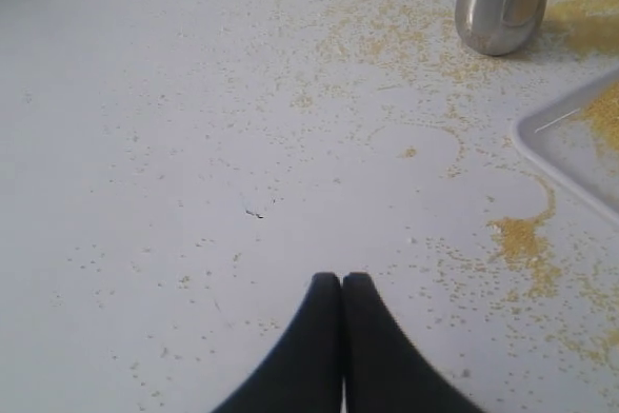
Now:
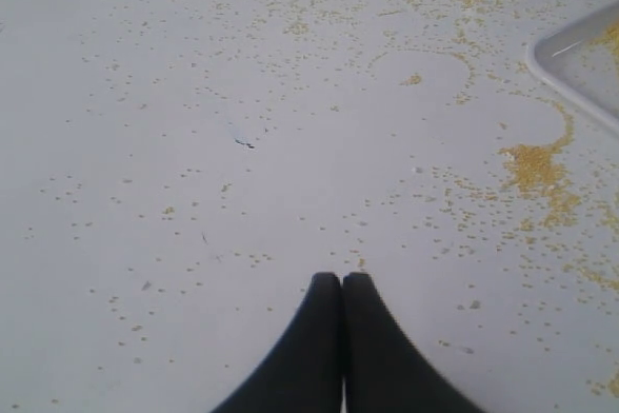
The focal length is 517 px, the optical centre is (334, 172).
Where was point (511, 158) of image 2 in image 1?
[497, 230]
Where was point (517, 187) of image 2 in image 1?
[503, 258]
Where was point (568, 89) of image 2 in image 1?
[550, 164]
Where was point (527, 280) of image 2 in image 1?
[513, 350]
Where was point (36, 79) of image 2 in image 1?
[62, 150]
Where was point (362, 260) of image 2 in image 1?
hidden
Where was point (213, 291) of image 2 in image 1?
[225, 358]
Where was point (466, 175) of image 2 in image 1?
[457, 246]
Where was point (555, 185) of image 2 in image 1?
[538, 258]
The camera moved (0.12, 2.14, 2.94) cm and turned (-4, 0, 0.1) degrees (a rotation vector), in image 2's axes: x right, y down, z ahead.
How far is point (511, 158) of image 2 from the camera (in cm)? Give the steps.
Same point in image 1: (497, 230)
Lens distortion: small
Corrected for the turn = (497, 230) rotated by (4, 0, -0.1) degrees = (496, 193)
Parallax in y = 193 - 158 = 35 px
Pixels from centre = 193 - 172 = 21 px
Depth = (focal length * move down - pixels from centre * move ahead) / parallax = (517 * 2.14 - 21 * 2.94) / 35 = (1106.38 - 61.74) / 35 = 1044.64 / 35 = 29.8 cm
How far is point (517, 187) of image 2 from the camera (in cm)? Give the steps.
Same point in image 1: (503, 258)
Lens distortion: small
Corrected for the turn = (503, 258) rotated by (4, 0, -0.1) degrees = (502, 221)
Parallax in y = 221 - 187 = 34 px
Pixels from centre = 221 - 172 = 49 px
Depth = (focal length * move down - pixels from centre * move ahead) / parallax = (517 * 2.14 - 49 * 2.94) / 34 = (1106.38 - 144.06) / 34 = 962.32 / 34 = 28.3 cm
